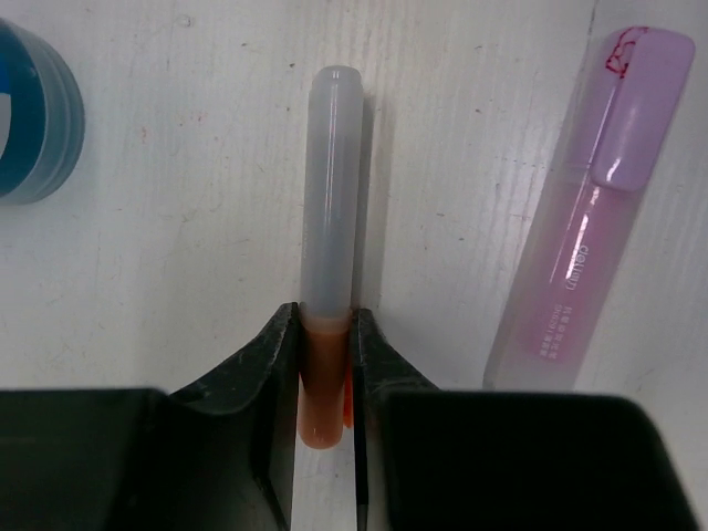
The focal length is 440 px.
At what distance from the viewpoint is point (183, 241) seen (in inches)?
6.12

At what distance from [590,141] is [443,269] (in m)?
0.057

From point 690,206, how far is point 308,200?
4.71 inches

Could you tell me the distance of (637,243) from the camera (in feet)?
0.453

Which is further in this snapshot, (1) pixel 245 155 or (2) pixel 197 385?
(1) pixel 245 155

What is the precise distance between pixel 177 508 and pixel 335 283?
0.313 ft

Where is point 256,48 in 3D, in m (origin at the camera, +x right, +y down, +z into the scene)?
(-0.030, -0.073, 0.142)

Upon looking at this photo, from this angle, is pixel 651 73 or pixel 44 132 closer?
pixel 651 73

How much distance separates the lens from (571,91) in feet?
0.438

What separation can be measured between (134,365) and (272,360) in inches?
3.81

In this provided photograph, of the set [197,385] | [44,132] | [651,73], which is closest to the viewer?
[197,385]

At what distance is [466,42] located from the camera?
13.5 cm

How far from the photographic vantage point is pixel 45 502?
2.9cm

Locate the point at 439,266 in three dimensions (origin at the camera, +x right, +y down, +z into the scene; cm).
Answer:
(3.2, -0.1, 14.6)

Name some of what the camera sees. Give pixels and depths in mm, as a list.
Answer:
- orange marker [331, 188]: 130 mm
- pink highlighter [585, 243]: 128 mm

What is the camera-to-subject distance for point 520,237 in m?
0.142

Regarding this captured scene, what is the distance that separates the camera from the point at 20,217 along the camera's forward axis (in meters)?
0.162

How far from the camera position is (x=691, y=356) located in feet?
0.463
